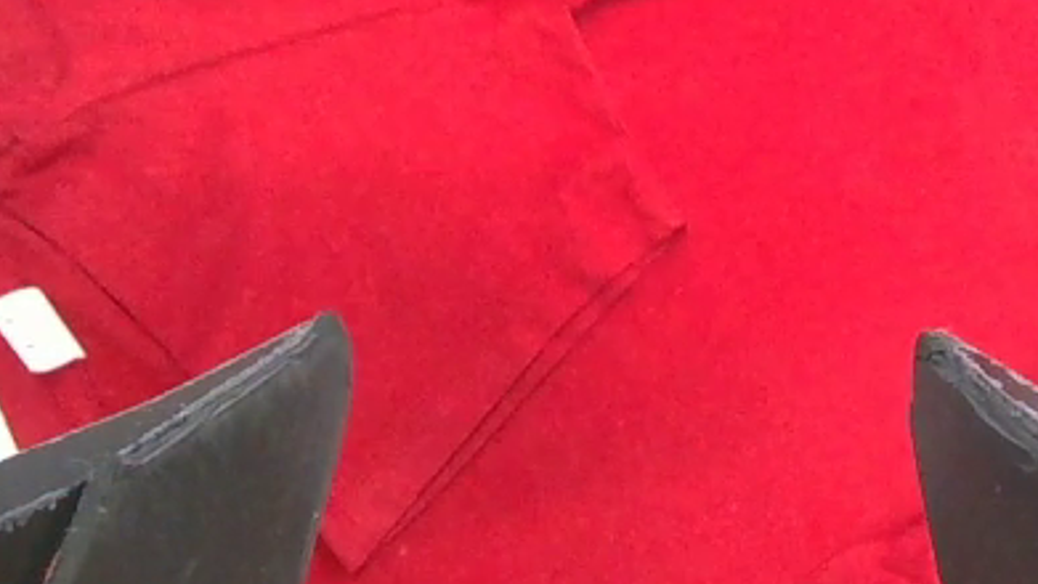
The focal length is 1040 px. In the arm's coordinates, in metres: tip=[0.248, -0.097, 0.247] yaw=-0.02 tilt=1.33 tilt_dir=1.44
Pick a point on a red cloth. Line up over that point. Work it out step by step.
Red cloth: pixel (657, 94)
Going straight down, the gripper lands at: (370, 542)
Gap right in the picture ~ 0.097 m
Gap up in the picture ~ 0.193 m
Picture right, in the arm's axes = (cos(yaw), sin(yaw)) = (cos(-0.02), sin(-0.02)) = (1.000, -0.020)
Picture up, in the arm's axes = (-sin(yaw), cos(yaw)) = (0.020, 1.000)
Move = gap right * picture right + gap up * picture up = 0.097 * (1.000, -0.020) + 0.193 * (0.020, 1.000) = (0.101, 0.191) m
Goal = tip + move = (0.248, -0.097) + (0.101, 0.191) = (0.349, 0.094) m
Length of the move = sqrt(0.101**2 + 0.191**2) = 0.216 m
Already lined up (within 0.02 m)? 0.216 >= 0.02, so no
